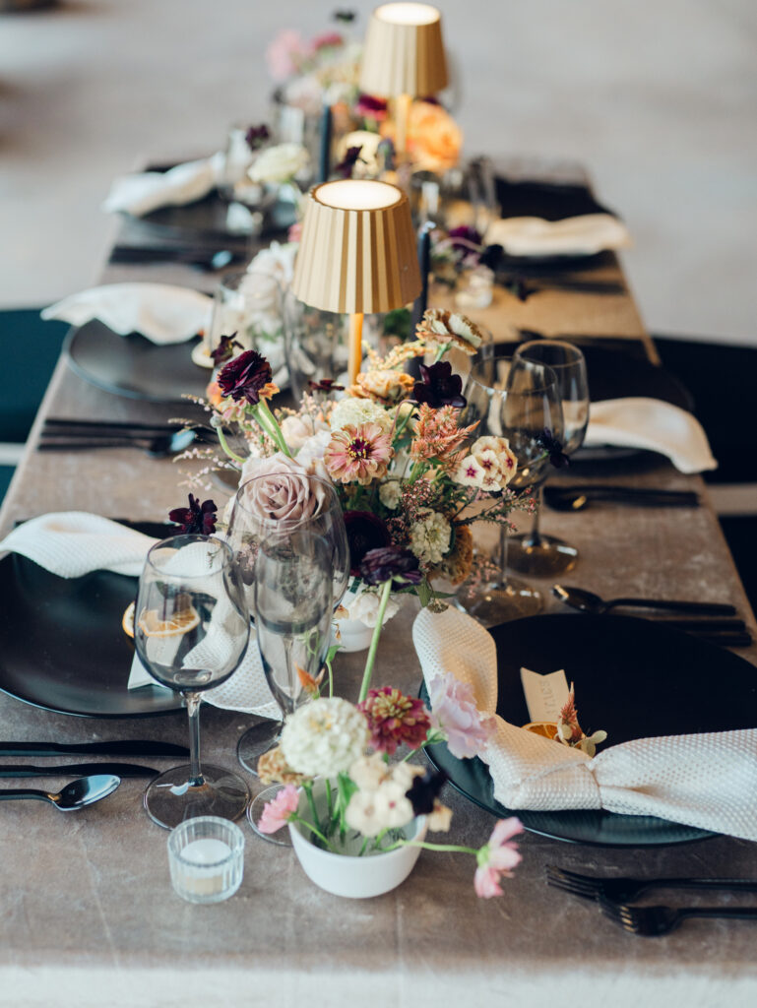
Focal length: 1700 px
Any idea how wide the smoked gray wine glass at pixel column 193, row 661 is? Answer: 8cm.
width of the glass votive at pixel column 206, row 858? Answer: 6cm.
Looking at this picture, how long is the smoked gray wine glass at pixel column 193, row 661? Answer: 22cm.
Work out whether the black dinner plate at pixel column 134, row 364 or the smoked gray wine glass at pixel column 193, row 661 is the more distant one. Answer: The black dinner plate.
